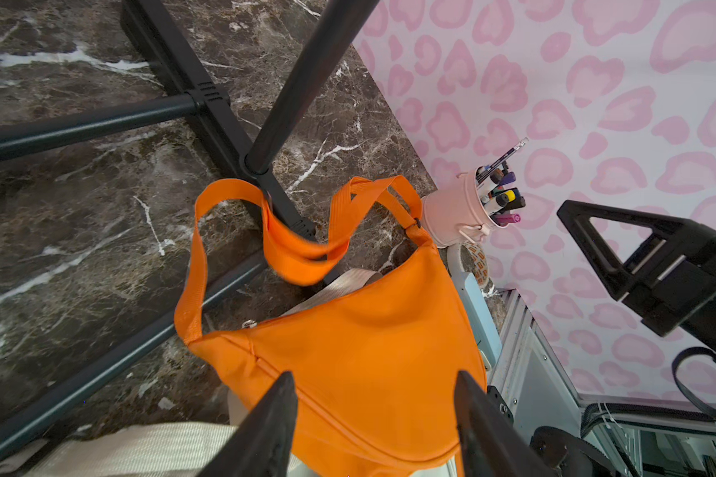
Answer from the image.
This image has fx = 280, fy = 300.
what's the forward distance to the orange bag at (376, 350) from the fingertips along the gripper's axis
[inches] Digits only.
4.2

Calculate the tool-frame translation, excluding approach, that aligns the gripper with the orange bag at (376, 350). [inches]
0.1 right / 4.3 down

